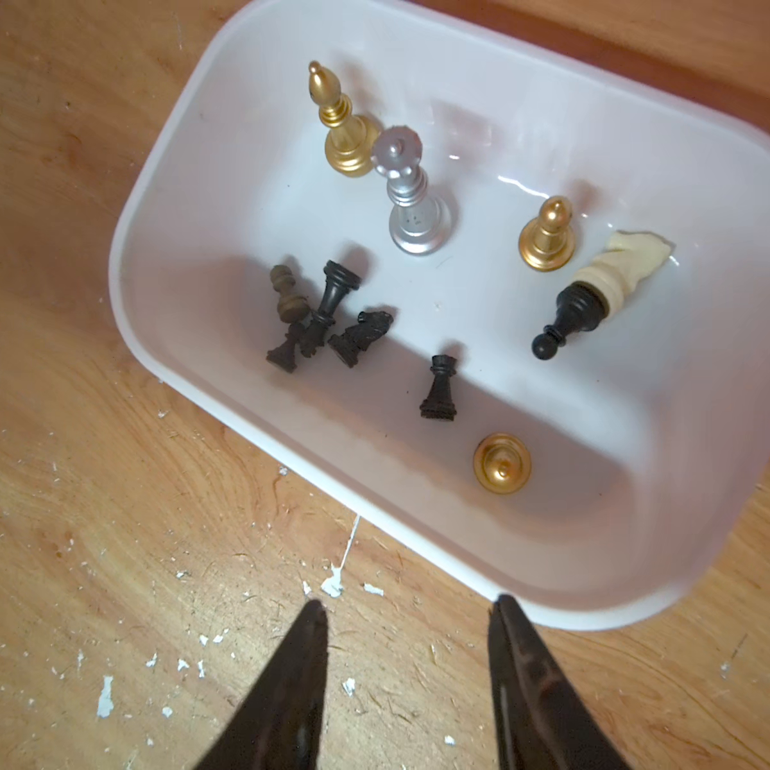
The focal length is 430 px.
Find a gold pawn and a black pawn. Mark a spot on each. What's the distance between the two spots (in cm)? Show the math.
Gold pawn: pixel (547, 235), depth ≈ 18.6 cm
Black pawn: pixel (570, 319), depth ≈ 18.7 cm
Gap in the image plane ≈ 3.5 cm
Depth gap = 18.7 - 18.6 = 0.1 cm
Distance = sqrt(gap in the image plane^2 + depth gap^2) = sqrt(3.5^2 + 0.1^2) = 3.5 cm
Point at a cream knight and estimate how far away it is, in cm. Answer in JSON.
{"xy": [624, 269], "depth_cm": 18.7}
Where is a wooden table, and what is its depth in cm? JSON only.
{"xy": [9, 433], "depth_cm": 26.2}
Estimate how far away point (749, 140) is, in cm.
13.7
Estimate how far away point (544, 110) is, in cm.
17.1
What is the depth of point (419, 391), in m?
0.214
